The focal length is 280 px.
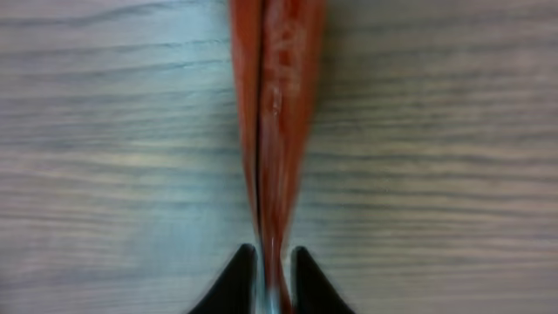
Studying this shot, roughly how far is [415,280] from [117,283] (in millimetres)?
166

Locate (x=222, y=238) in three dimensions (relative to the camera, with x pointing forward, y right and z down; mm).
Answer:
(142, -27, 42)

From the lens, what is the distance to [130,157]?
4.76 inches

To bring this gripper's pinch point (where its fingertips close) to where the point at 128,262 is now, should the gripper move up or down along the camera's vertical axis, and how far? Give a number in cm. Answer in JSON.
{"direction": "down", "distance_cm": 2.1}

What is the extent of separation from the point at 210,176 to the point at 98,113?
5.1 centimetres

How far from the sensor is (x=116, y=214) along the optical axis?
0.134m

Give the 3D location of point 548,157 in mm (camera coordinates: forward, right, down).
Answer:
(125, 121, 1)

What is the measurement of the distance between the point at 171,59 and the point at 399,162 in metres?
0.103

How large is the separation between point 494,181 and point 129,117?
0.537 feet

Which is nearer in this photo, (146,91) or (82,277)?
(146,91)

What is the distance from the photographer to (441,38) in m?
0.102

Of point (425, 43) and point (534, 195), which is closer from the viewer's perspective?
point (425, 43)

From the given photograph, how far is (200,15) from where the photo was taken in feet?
0.320

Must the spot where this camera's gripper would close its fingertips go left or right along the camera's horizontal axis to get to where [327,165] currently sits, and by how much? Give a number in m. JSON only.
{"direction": "right", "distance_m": 0.023}

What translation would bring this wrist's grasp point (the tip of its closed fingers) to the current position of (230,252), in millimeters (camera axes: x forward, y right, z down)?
(51, -23, 15)

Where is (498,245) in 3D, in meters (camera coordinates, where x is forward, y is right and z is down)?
(0.147, 0.117, 0.047)

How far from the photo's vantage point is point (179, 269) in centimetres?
15.1

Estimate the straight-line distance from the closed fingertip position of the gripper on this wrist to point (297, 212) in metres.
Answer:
0.042

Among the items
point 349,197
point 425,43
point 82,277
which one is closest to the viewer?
point 425,43

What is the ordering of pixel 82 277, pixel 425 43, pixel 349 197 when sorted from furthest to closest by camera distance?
1. pixel 82 277
2. pixel 349 197
3. pixel 425 43

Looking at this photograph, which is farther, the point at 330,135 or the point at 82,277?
the point at 82,277

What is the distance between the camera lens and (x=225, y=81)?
108 millimetres

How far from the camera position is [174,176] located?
12.5 centimetres

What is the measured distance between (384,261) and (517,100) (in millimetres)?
96

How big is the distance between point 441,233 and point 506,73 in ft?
0.261

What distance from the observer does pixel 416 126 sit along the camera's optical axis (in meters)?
0.117

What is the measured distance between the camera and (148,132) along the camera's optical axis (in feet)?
0.380
